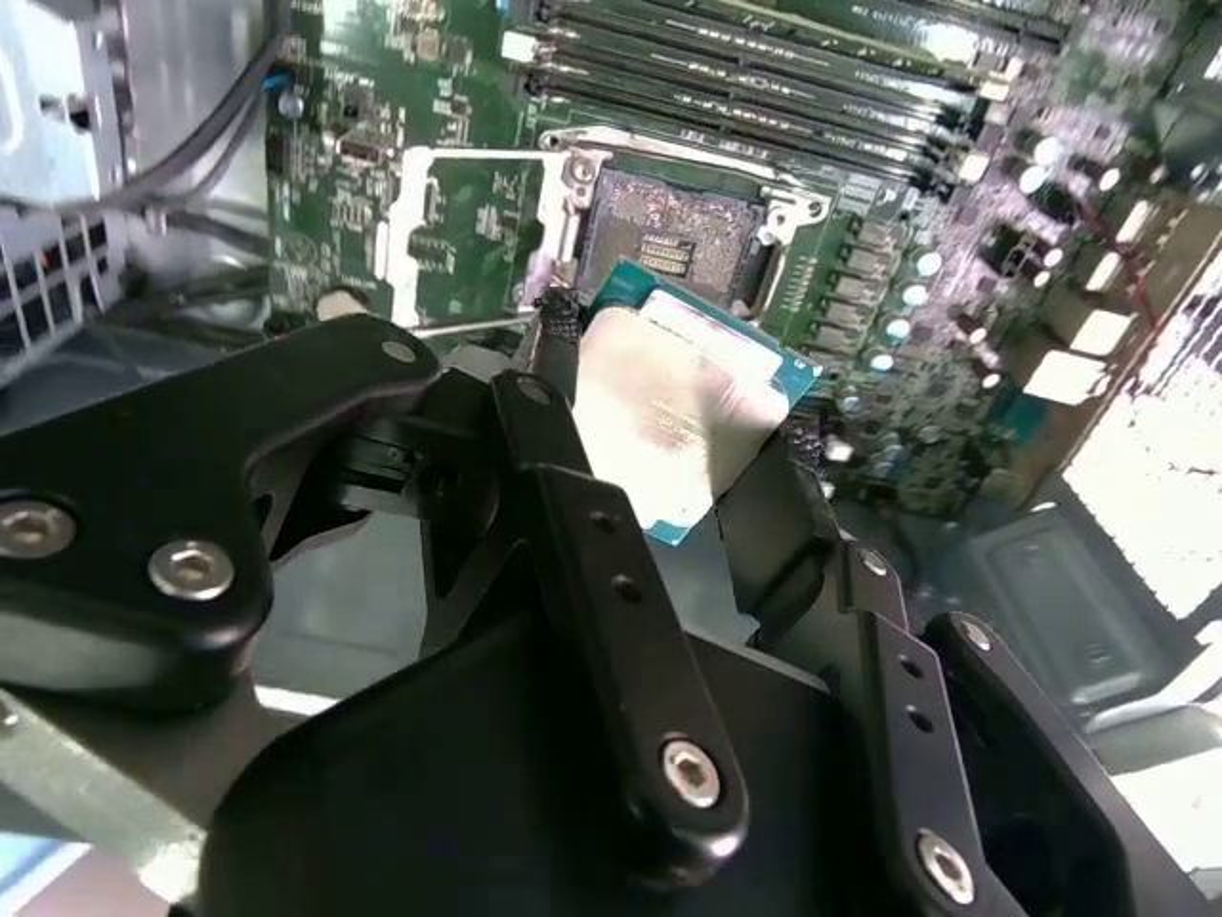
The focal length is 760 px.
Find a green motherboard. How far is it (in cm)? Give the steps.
Location: (867, 176)
Edge pixels: (273, 257), (1096, 257)
Span in the image = 1096 − 273 = 823 px
Physical span ≈ 29.8 cm
Distance from the camera = focal length × physical span ÷ span in the image = 760 × 29.8 ÷ 823 = 27.5 cm
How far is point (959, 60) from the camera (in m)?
0.24
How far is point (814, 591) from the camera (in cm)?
11.9
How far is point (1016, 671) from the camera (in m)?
0.11
